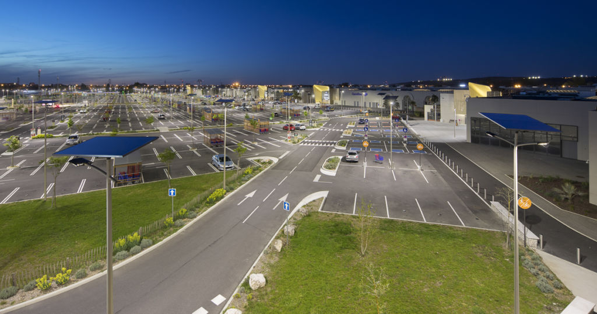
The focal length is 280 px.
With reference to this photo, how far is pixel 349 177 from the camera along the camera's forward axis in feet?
112

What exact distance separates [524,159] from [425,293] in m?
38.4

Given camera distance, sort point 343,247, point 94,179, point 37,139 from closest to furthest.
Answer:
1. point 343,247
2. point 94,179
3. point 37,139

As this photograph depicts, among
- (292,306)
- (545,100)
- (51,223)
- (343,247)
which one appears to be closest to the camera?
(292,306)

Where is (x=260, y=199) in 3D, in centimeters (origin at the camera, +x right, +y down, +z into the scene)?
(-367, 407, 2703)

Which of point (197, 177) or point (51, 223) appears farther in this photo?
point (197, 177)

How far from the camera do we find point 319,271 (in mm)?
15664

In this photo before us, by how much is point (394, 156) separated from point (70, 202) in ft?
138

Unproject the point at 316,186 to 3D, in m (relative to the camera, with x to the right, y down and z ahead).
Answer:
(1.95, 3.22, 30.77)

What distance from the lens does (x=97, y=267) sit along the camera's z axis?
52.3 feet

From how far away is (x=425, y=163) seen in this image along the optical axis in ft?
135

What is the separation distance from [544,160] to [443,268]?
1429 inches

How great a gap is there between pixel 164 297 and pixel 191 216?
9.48m

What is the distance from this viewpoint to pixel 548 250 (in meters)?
18.0

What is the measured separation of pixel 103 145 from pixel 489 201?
3040 cm

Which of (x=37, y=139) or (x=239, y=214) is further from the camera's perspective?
(x=37, y=139)

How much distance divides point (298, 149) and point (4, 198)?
37.4 m

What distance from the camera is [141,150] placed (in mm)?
47281

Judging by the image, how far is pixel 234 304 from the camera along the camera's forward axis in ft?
43.6

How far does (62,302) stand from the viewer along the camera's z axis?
13.4 meters

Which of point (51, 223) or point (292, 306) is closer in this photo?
point (292, 306)

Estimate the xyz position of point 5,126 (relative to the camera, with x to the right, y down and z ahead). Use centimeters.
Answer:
(-7996, -819, 7669)

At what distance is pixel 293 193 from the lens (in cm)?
2859
